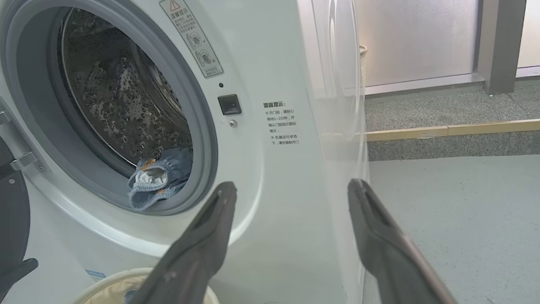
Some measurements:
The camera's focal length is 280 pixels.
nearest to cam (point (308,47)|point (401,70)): point (308,47)
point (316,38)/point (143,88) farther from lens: point (143,88)
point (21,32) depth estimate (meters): 0.37
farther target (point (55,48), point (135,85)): point (135,85)
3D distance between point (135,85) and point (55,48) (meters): 0.13
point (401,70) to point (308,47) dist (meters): 1.14
